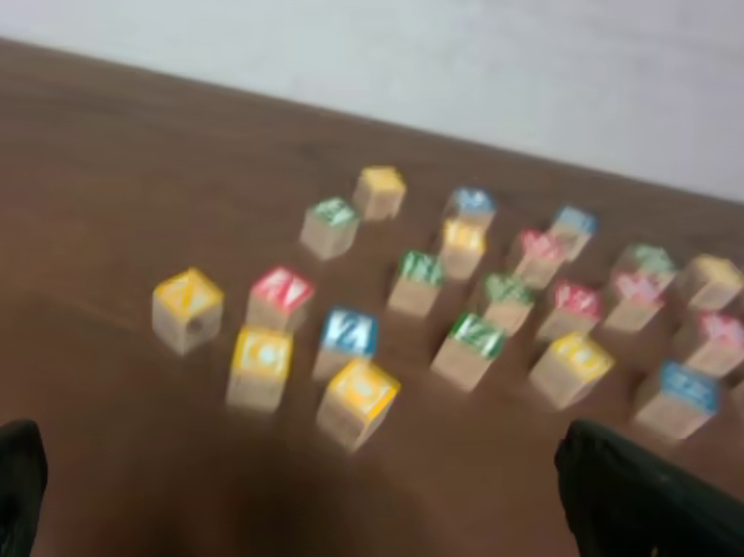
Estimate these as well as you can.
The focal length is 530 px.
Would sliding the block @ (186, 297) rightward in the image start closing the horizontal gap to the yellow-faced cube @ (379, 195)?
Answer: yes
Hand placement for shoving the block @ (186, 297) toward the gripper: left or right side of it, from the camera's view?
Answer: left
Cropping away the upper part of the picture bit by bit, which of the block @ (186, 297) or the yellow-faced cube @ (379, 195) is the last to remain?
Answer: the block
